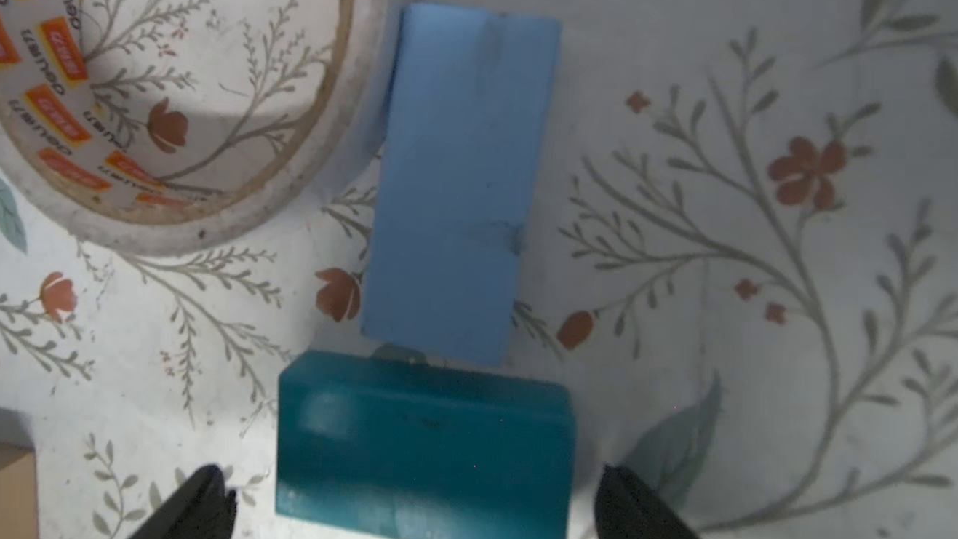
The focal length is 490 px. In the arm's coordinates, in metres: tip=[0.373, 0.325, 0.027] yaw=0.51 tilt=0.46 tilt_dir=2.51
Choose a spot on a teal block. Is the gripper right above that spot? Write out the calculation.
Teal block: pixel (422, 459)
Where the gripper would land: (422, 489)
Gap right in the picture ~ 0.000 m
Gap up in the picture ~ 0.006 m
Picture right, in the arm's axes = (cos(yaw), sin(yaw)) = (cos(0.51), sin(0.51)) = (0.873, 0.488)
Picture up, in the arm's axes = (-sin(yaw), cos(yaw)) = (-0.488, 0.873)
Move = gap right * picture right + gap up * picture up = 0.000 * (0.873, 0.488) + 0.006 * (-0.488, 0.873) = (-0.003, 0.005) m
New position = tip + move = (0.373, 0.325) + (-0.003, 0.005) = (0.370, 0.330) m
Length of the move = sqrt((-0.003)**2 + 0.005**2) = 0.006 m
Lined up (within 0.02 m)? 0.006 < 0.02, so yes
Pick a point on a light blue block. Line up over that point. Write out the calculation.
Light blue block: pixel (462, 180)
Where the gripper would land: (422, 489)
Gap right in the picture ~ 0.008 m
Gap up in the picture ~ 0.057 m
Picture right, in the arm's axes = (cos(yaw), sin(yaw)) = (cos(0.51), sin(0.51)) = (0.873, 0.488)
Picture up, in the arm's axes = (-sin(yaw), cos(yaw)) = (-0.488, 0.873)
Move = gap right * picture right + gap up * picture up = 0.008 * (0.873, 0.488) + 0.057 * (-0.488, 0.873) = (-0.021, 0.054) m
New position = tip + move = (0.373, 0.325) + (-0.021, 0.054) = (0.352, 0.379) m
Length of the move = sqrt((-0.021)**2 + 0.054**2) = 0.058 m
Lined up to begin with (within 0.02 m)? 0.058 >= 0.02, so no
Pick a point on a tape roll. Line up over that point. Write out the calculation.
Tape roll: pixel (164, 35)
Where the gripper would land: (422, 489)
Gap right in the picture ~ -0.065 m
Gap up in the picture ~ 0.089 m
Picture right, in the arm's axes = (cos(yaw), sin(yaw)) = (cos(0.51), sin(0.51)) = (0.873, 0.488)
Picture up, in the arm's axes = (-sin(yaw), cos(yaw)) = (-0.488, 0.873)
Move = gap right * picture right + gap up * picture up = -0.065 * (0.873, 0.488) + 0.089 * (-0.488, 0.873) = (-0.100, 0.046) m
New position = tip + move = (0.373, 0.325) + (-0.100, 0.046) = (0.273, 0.371) m
Length of the move = sqrt((-0.100)**2 + 0.046**2) = 0.110 m
Lined up to begin with (within 0.02 m)? 0.110 >= 0.02, so no
